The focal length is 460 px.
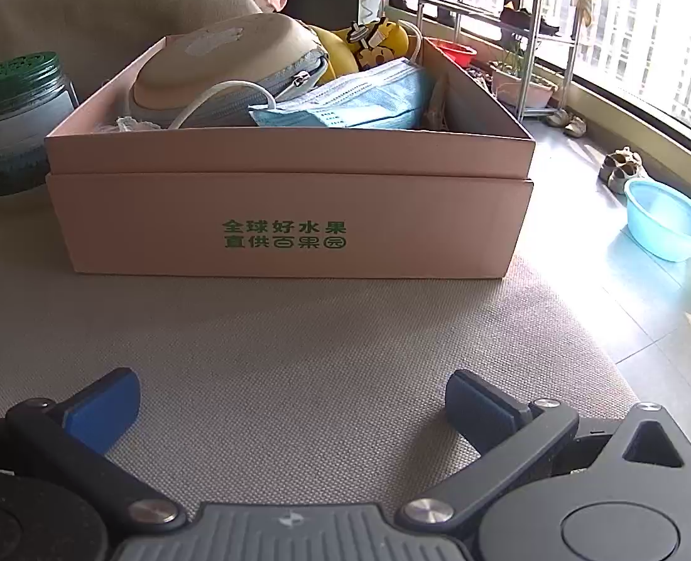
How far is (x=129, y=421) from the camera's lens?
117 millimetres

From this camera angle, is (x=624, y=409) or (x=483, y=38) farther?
(x=483, y=38)

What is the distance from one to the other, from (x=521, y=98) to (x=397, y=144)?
6.515ft

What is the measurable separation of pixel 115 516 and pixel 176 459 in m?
0.083

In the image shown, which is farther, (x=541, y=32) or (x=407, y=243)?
(x=541, y=32)

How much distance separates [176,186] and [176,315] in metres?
0.051

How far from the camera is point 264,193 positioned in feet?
0.557

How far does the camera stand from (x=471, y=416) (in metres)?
0.118

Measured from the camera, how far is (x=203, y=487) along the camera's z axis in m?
0.124

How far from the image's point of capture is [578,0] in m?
1.599

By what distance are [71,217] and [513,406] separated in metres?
0.174

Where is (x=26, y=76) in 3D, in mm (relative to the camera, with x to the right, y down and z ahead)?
(-168, -109, 189)

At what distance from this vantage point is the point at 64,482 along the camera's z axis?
0.195 feet

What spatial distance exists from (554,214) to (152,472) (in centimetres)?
141.7

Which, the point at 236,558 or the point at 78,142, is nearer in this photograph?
the point at 236,558

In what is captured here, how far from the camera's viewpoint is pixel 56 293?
0.583ft

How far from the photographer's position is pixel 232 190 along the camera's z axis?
16.8cm

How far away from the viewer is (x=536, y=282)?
20.6 cm

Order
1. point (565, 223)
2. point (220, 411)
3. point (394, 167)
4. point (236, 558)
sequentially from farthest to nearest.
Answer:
point (565, 223) → point (394, 167) → point (220, 411) → point (236, 558)

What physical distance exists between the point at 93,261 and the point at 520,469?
0.603 ft

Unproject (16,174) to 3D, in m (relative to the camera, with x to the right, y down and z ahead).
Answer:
(-0.178, -0.058, 0.204)

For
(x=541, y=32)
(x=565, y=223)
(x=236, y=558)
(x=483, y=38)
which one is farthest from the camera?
(x=483, y=38)

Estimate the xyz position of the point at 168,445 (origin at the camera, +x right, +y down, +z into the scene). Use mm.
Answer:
(-54, 53, 133)
